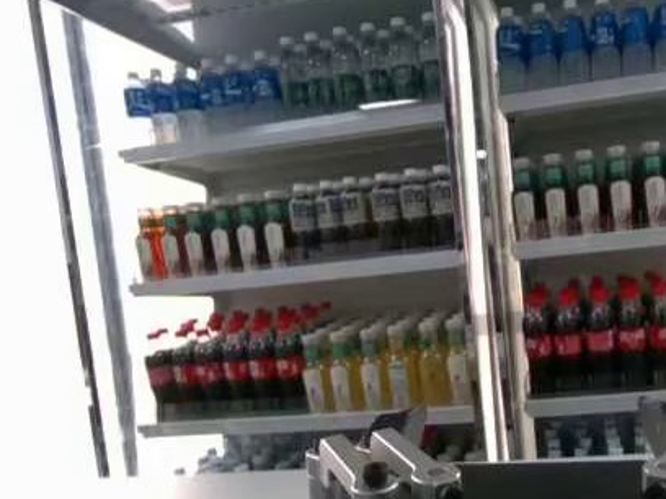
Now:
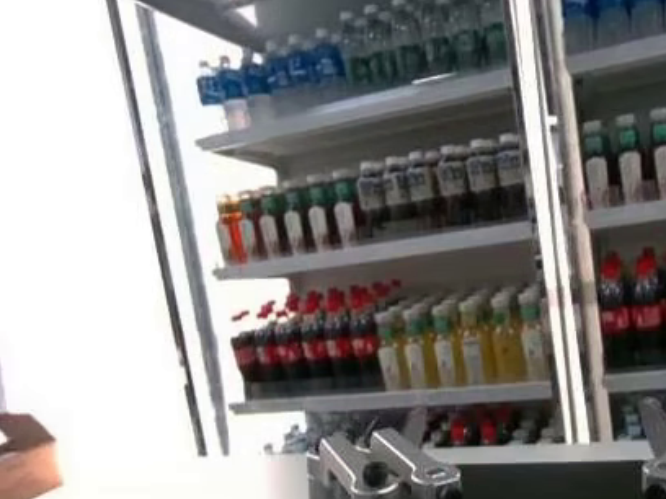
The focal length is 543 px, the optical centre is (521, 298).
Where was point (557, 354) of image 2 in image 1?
[482, 379]
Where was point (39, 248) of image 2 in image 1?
out of view
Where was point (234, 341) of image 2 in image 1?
[149, 360]
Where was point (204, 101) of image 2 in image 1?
[132, 113]
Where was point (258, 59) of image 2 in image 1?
[192, 75]
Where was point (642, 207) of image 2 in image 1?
[565, 241]
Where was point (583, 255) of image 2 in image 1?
[512, 284]
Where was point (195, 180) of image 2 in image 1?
[116, 192]
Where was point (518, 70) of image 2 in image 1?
[451, 106]
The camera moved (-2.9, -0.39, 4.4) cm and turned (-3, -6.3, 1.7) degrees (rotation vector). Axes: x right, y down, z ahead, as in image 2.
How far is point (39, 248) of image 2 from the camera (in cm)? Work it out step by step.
Match in image 1: out of view, so can't triangulate
Depth ≈ 237.4 cm
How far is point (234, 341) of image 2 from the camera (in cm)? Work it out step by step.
Match in image 1: (149, 360)
Lens distortion: small
With the camera's turn undone = (149, 360) rotated by (3, 6.3, -1.7) degrees = (234, 338)
Parallax in y = 338 − 341 = -3 px, too small to triangulate
Depth ≈ 142.7 cm
